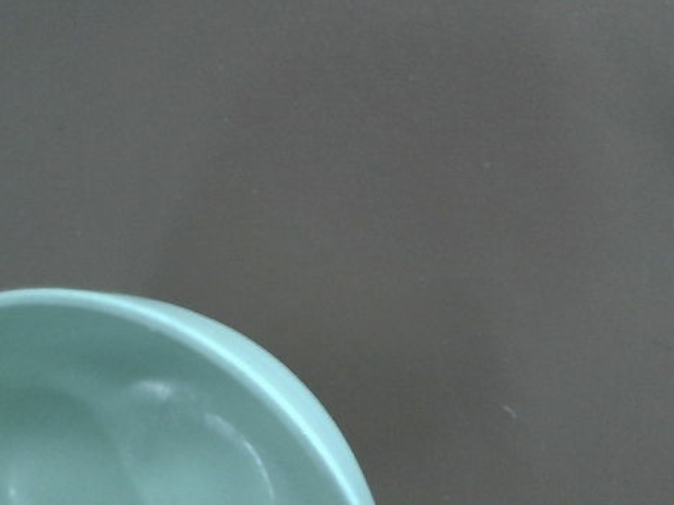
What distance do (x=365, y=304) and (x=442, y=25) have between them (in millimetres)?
84

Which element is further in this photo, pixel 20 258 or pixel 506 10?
pixel 20 258

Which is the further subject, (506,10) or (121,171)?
(121,171)

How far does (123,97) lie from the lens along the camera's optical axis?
205 millimetres

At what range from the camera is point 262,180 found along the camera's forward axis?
0.20 meters

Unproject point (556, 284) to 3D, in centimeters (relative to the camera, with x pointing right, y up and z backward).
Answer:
(6.2, -0.9, -19.1)

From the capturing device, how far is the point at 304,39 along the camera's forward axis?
19.3 centimetres

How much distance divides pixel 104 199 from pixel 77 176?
1.2 centimetres

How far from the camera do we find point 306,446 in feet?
0.60

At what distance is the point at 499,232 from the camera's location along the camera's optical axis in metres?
0.19

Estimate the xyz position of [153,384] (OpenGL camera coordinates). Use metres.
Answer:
(-0.052, -0.038, -0.192)

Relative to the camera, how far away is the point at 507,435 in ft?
0.66

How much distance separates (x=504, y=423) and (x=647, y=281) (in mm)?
57

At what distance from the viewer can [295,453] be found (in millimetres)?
186

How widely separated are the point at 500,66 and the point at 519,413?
0.10 metres

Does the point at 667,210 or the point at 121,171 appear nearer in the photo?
the point at 667,210

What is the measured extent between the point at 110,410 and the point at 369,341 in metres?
0.08

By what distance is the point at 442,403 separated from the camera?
0.661ft

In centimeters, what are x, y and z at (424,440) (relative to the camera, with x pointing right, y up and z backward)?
(2.6, -5.6, -20.4)

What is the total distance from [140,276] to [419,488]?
108mm

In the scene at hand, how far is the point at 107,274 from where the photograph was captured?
8.41 inches
